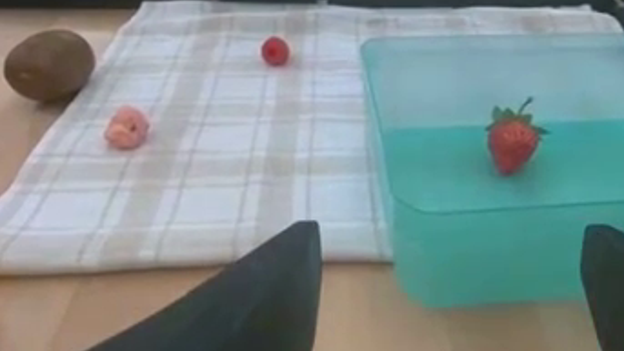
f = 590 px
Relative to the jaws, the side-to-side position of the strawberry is 6.8 centimeters to the right.
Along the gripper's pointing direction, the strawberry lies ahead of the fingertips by 26.4 centimeters.
